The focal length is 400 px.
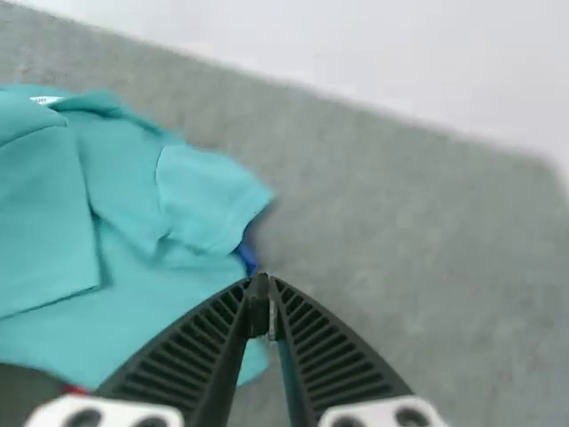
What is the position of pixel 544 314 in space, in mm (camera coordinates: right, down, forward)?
(255, 102, 408)

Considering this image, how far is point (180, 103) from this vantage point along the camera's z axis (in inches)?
16.49

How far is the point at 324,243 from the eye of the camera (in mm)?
374

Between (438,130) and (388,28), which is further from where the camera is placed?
(438,130)

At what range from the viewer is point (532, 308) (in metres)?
0.408

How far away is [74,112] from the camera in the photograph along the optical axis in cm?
28.8

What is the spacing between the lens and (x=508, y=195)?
1.635 feet

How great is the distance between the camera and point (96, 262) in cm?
22.7

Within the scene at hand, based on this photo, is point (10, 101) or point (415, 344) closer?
point (10, 101)

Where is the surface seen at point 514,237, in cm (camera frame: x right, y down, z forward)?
(25.2, 2.6, 45.9)

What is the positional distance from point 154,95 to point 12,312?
26.7cm

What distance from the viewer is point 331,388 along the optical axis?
82mm

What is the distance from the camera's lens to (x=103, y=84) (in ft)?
1.312

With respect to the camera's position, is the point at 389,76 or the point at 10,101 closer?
the point at 10,101

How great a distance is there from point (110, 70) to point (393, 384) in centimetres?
43.1

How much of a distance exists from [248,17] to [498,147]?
1.212 ft

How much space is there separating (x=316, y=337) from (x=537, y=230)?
0.471 m

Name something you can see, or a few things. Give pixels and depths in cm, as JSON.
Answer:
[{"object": "teal shirt", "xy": [108, 223], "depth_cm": 24.2}]
